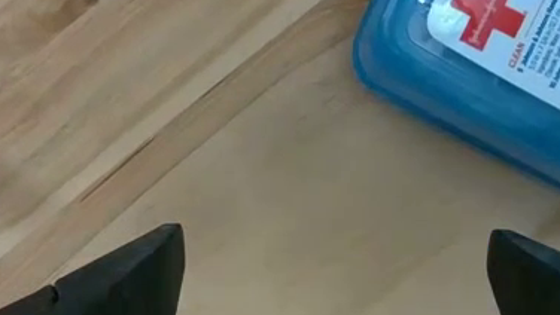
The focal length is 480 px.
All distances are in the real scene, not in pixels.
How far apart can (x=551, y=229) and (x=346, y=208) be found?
0.070 metres

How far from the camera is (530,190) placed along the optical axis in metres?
0.158

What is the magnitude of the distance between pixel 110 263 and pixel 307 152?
0.279 ft

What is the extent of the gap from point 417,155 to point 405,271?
0.039 m

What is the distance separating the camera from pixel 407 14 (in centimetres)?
11.6

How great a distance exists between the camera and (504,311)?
0.320ft

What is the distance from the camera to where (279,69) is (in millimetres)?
157

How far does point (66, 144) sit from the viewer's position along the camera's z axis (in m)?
0.158

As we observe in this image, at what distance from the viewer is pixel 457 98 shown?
4.63 inches

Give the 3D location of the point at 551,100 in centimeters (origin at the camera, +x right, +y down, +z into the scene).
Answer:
(6.6, -1.4, 11.5)

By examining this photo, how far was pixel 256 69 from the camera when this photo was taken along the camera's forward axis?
15.7 centimetres

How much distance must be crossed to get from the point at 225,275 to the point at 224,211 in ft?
0.070

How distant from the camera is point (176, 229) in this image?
10.4cm

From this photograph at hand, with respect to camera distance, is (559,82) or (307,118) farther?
(307,118)

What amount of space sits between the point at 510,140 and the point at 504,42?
0.025m

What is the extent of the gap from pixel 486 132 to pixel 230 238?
85mm

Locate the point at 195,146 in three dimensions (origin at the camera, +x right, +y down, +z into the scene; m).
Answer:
(-0.027, -0.004, 0.158)

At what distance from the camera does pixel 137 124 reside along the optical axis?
15.8 centimetres

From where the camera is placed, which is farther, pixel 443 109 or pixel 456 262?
pixel 456 262

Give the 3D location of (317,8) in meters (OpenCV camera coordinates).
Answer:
(0.012, -0.048, 0.156)
